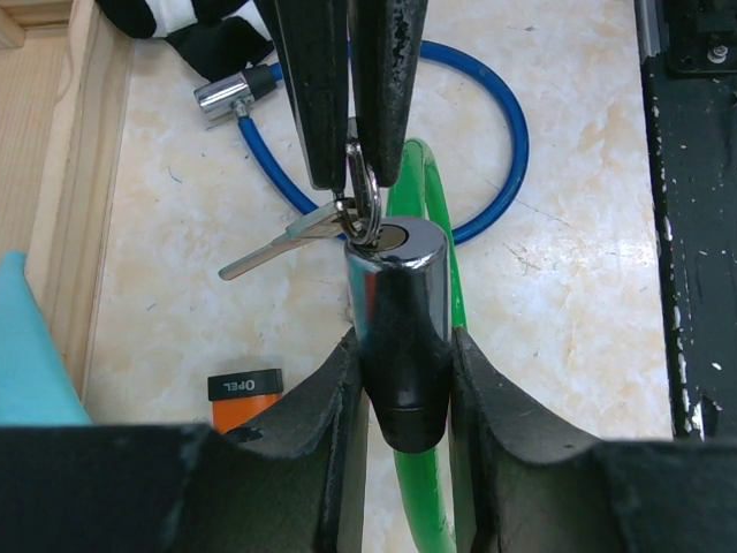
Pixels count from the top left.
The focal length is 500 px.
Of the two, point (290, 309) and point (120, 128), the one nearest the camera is point (290, 309).
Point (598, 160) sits 35.7 centimeters from the camera.
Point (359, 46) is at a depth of 7.5 centimeters.
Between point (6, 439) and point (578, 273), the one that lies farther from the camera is point (578, 273).
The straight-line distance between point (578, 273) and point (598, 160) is 9.0 centimeters.
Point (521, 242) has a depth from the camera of 34.9 centimeters.
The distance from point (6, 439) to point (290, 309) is 32.2 centimeters.
